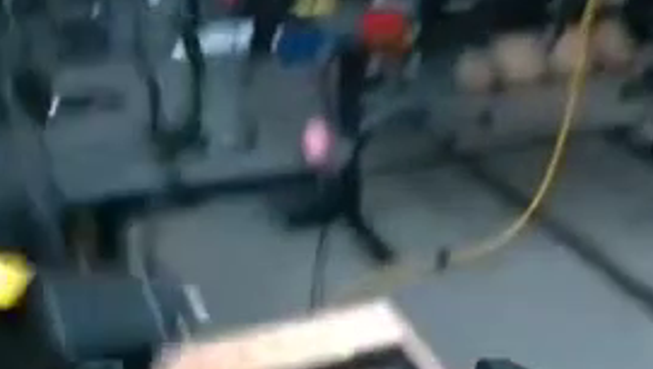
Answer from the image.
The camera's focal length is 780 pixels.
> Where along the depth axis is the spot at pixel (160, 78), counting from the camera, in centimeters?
I'd say 142.6 cm.
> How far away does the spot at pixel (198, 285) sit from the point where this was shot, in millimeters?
2643 mm, roughly.
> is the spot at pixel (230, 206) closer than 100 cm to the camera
nope
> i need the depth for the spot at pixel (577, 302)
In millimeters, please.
2524 mm from the camera.
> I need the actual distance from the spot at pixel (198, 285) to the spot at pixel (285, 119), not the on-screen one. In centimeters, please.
roughly 153.4 cm
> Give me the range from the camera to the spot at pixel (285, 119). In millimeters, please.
I'd estimate 1223 mm.
